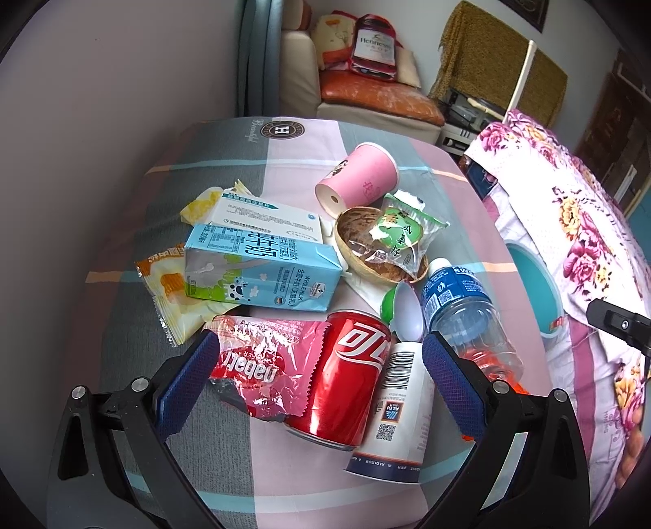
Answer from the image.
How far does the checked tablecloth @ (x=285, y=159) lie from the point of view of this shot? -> roughly 315 millimetres
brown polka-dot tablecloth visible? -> no
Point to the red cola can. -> (x=346, y=383)
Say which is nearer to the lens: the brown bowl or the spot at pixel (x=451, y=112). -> the brown bowl
